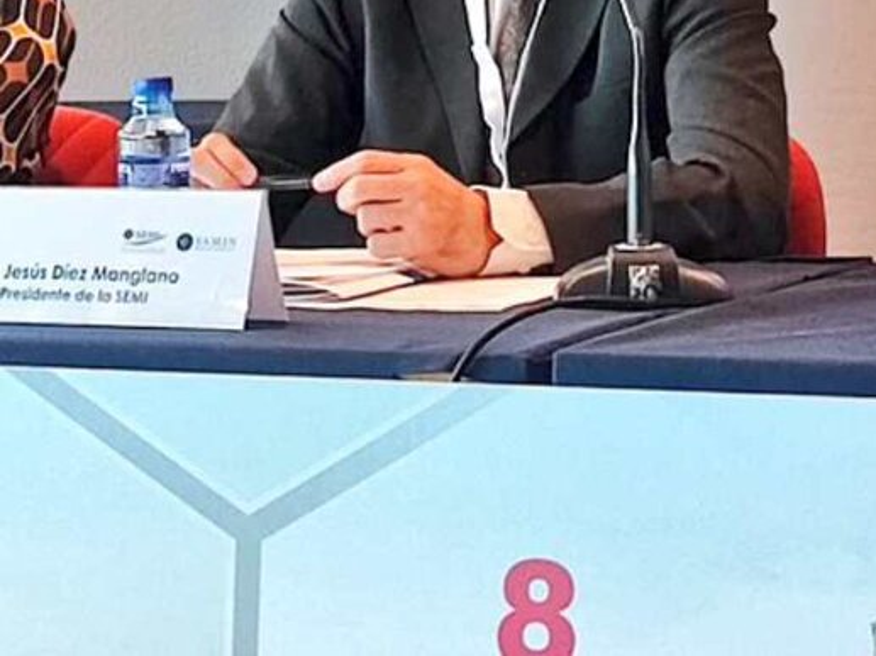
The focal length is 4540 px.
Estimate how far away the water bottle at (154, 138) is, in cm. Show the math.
Opposite edges: (155, 77), (154, 189)
Actual size ~ 8.4 cm
Apparent size = sqrt((155 - 154)**2 + (189 - 77)**2) = 112 px
Depth = focal length * actual size / apparent size = 4540 * 8.4 / 112 = 340.5 cm
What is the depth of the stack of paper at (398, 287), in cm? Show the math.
Opposite edges: (279, 279), (557, 284)
Actual size ~ 19.5 cm
Apparent size = sqrt((557 - 279)**2 + (284 - 279)**2) = 278 px
Depth = focal length * actual size / apparent size = 4540 * 19.5 / 278 = 318.5 cm
